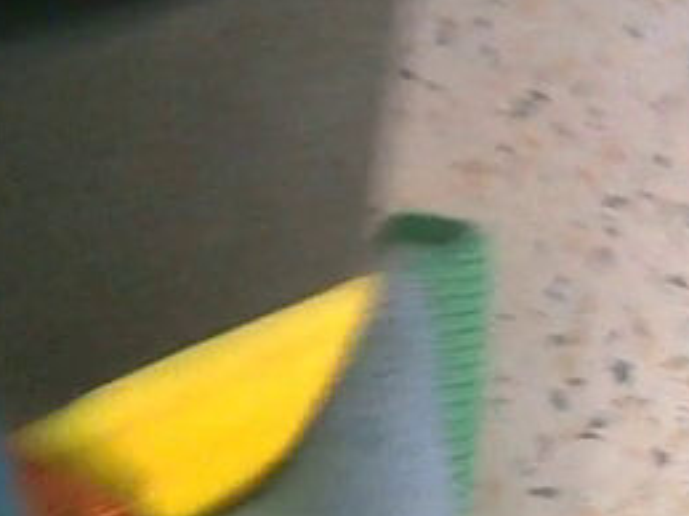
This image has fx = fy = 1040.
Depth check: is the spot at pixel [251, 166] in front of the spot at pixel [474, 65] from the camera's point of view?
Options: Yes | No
Yes
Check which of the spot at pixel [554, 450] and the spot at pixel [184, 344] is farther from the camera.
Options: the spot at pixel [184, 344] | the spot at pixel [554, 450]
the spot at pixel [554, 450]
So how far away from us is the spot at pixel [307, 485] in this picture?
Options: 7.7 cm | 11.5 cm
11.5 cm
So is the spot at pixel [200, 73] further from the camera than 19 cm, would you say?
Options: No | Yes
No
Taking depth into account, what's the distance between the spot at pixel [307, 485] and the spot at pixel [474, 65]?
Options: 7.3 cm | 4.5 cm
7.3 cm
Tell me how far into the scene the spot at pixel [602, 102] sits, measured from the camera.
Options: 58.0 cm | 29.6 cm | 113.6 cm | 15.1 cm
15.1 cm
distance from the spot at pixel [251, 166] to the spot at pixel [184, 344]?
1.8 cm.
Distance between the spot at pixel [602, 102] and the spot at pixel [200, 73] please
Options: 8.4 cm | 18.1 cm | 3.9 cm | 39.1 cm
8.4 cm
